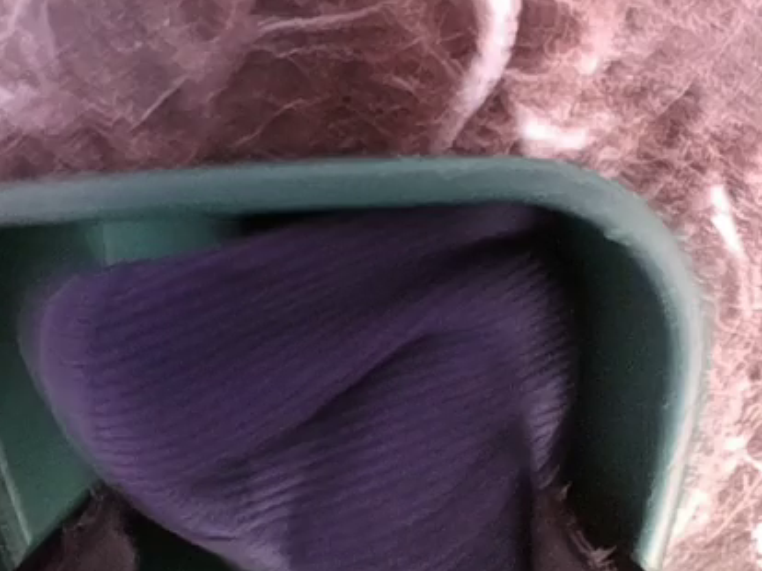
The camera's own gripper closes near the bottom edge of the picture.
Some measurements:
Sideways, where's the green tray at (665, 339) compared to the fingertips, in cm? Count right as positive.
4.5
